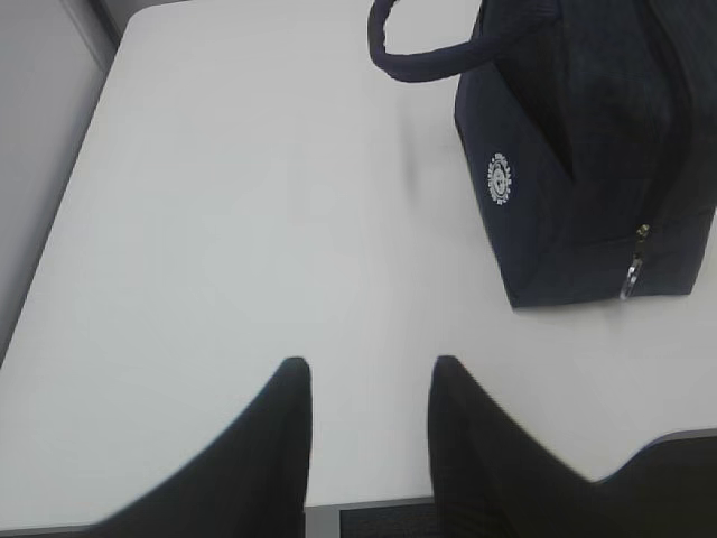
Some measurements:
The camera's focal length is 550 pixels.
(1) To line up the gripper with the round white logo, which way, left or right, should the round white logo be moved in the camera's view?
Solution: left
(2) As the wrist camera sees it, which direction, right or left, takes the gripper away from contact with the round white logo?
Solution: left
